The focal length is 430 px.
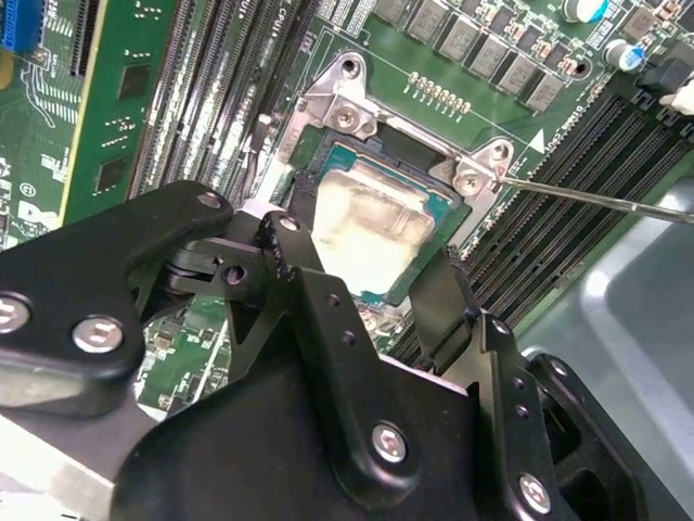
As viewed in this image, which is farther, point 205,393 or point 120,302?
point 205,393

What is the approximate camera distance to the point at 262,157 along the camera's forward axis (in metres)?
0.14

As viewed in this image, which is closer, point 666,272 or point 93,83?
point 93,83

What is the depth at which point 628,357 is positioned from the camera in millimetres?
144

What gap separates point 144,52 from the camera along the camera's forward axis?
0.11 metres

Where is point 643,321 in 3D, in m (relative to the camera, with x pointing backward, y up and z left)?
(-0.145, -0.022, -0.102)

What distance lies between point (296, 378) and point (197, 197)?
0.05 m

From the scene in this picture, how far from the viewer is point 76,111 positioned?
0.14m

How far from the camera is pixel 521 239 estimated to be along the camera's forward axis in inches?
6.27

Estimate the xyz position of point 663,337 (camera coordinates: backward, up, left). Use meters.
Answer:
(-0.137, -0.025, -0.103)

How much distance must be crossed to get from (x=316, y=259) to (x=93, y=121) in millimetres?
66

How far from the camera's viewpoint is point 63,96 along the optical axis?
0.433 feet

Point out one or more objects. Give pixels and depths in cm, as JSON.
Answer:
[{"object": "cpu", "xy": [363, 232], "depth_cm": 15.1}, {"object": "thin locking lever", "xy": [596, 199], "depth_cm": 10.4}]

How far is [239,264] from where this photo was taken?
0.10m

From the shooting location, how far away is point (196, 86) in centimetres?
12.9

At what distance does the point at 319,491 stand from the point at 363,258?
0.342 feet

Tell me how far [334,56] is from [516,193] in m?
0.08
